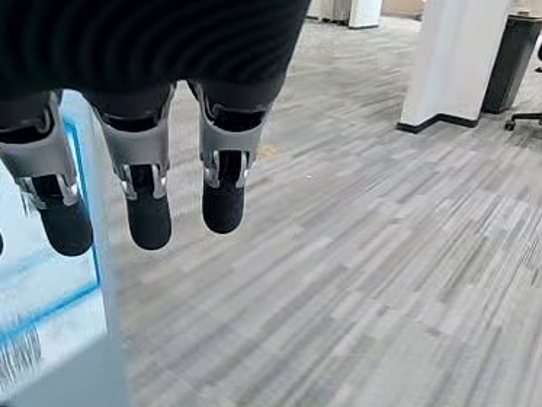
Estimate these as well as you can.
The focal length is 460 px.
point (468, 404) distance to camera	34.4 inches
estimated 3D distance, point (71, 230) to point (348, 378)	34.1 inches
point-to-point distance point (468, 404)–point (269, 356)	15.9 inches
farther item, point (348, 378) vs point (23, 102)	point (348, 378)
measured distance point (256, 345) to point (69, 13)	37.8 inches
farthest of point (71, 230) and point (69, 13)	point (71, 230)
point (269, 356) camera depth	36.9 inches
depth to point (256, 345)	37.7 inches
